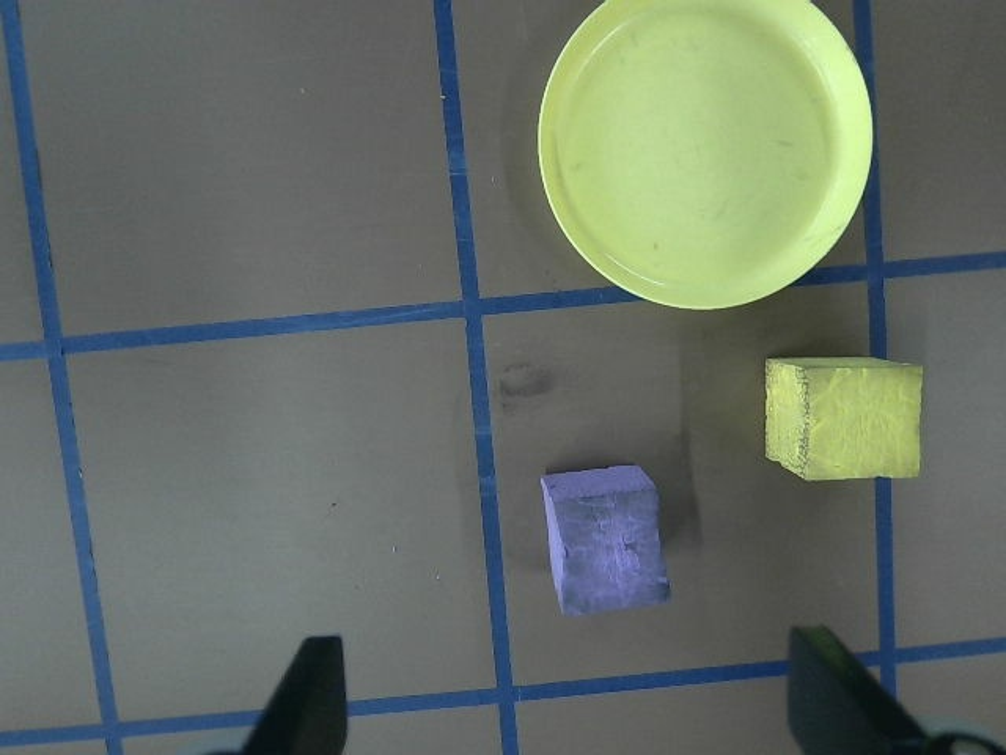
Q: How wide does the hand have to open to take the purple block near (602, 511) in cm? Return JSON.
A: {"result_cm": 5.7}
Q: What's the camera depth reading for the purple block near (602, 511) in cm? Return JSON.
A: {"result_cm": 37.8}
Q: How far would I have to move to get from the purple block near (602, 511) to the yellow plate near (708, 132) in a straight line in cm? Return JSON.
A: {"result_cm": 22.2}
